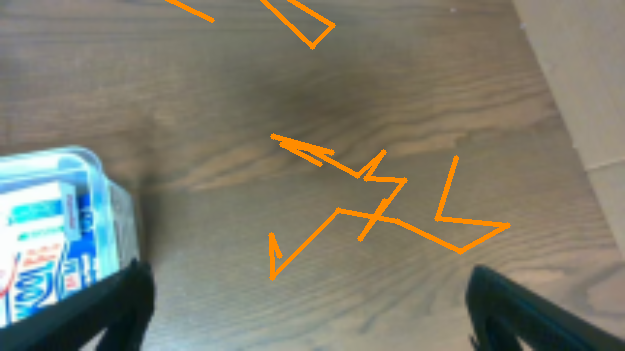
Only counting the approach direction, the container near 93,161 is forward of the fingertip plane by 15cm.
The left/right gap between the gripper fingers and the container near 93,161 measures 17cm to the left.
